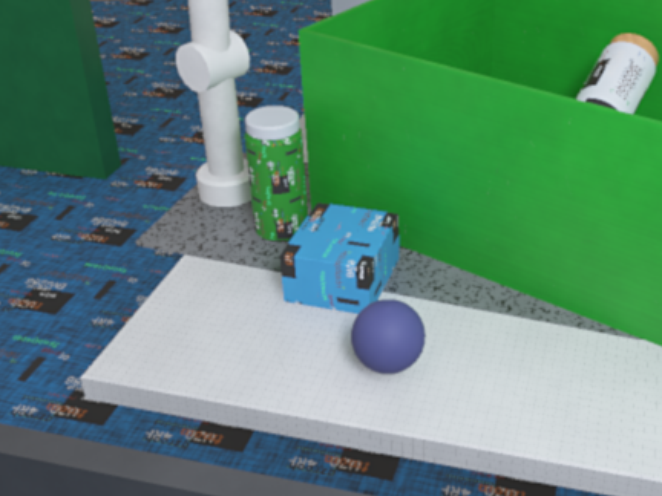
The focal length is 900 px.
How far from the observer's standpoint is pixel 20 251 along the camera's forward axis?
2.311 meters

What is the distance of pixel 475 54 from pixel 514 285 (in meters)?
0.445

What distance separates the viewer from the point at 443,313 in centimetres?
88.7

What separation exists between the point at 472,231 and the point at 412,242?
0.085m

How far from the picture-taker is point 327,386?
2.653 ft

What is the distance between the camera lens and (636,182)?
2.494 feet

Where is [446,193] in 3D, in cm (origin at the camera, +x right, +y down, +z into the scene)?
(11.7, -5.5, 91.0)

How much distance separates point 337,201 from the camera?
102.2cm

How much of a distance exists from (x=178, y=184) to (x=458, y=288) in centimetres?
174.9

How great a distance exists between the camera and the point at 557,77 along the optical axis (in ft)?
3.980

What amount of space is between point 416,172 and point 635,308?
10.16 inches

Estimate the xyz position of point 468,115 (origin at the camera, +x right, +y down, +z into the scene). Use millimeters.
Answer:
(130, -126, 846)

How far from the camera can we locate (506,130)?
825mm

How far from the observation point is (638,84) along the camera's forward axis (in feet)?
3.131

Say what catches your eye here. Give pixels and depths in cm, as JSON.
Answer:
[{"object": "ball", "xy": [388, 336], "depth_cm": 77.6}, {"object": "jar", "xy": [276, 172], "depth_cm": 95.3}, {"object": "box", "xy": [340, 257], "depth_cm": 87.3}]
